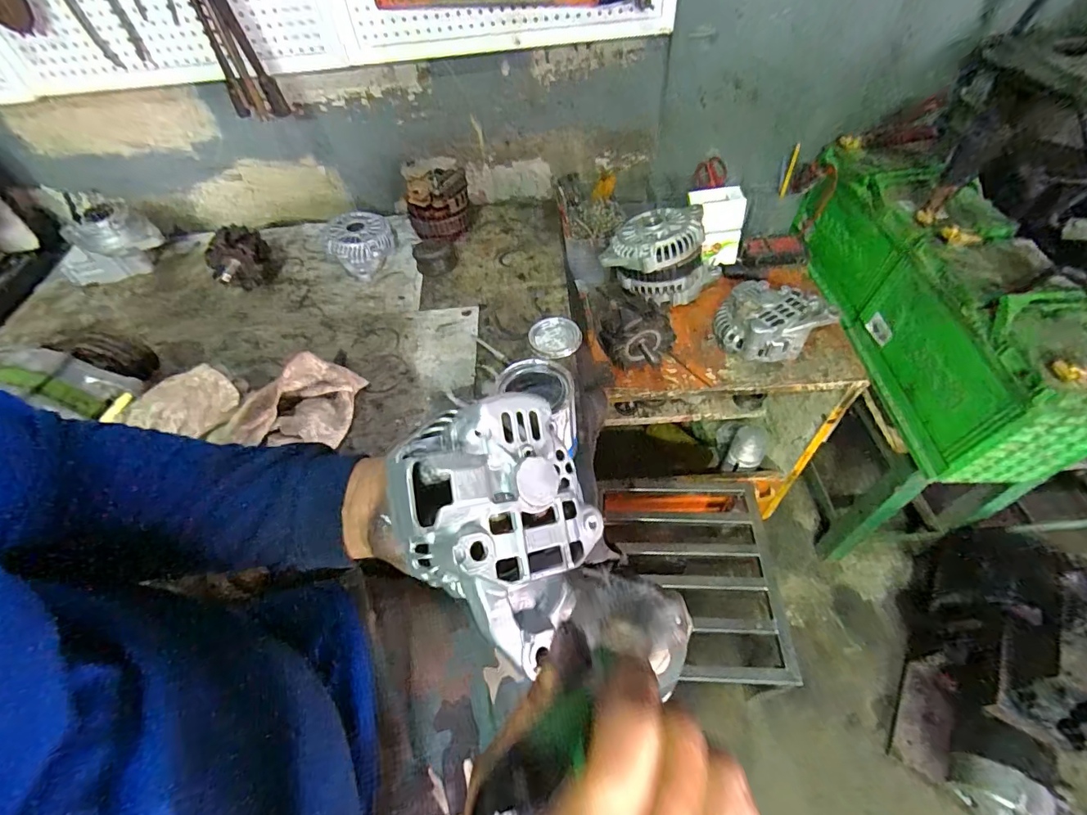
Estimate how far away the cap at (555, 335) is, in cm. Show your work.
Edge pixels: (527, 338), (582, 338)
Real size ≈ 8.0 cm
Size in the image = 582 - 527 = 55 px
Focal length ≈ 470 px
Depth = focal length × real size / size in the image = 470 × 8.0 / 55 = 68.4 cm
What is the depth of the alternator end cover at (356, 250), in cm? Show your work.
Edge pixels: (325, 245), (396, 245)
Real size ≈ 12.5 cm
Size in the image = 396 - 325 = 71 px
Depth = focal length × real size / size in the image = 470 × 12.5 / 71 = 82.7 cm
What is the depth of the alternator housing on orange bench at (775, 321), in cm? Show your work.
Edge pixels: (726, 297), (839, 321)
Real size ≈ 17.9 cm
Size in the image = √((839 - 726)² + (321 - 297)²) = 116 px
Depth = focal length × real size / size in the image = 470 × 17.9 / 116 = 72.5 cm
